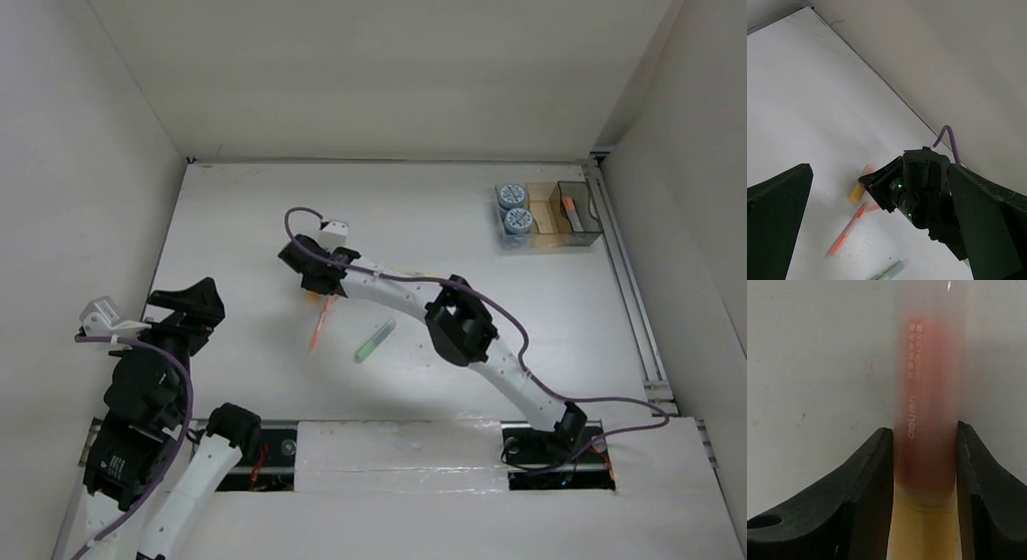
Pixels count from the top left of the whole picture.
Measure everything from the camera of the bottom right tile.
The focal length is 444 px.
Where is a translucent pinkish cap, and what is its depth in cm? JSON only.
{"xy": [931, 364], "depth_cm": 14.8}
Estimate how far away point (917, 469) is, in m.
0.147
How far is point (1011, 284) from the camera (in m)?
0.143
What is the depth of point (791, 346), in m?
0.168
